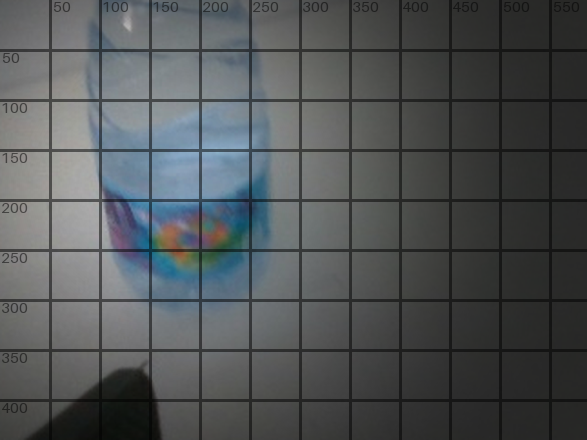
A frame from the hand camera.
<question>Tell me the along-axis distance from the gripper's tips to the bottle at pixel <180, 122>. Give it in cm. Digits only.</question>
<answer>17.0</answer>
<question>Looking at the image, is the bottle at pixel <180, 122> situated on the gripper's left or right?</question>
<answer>left</answer>
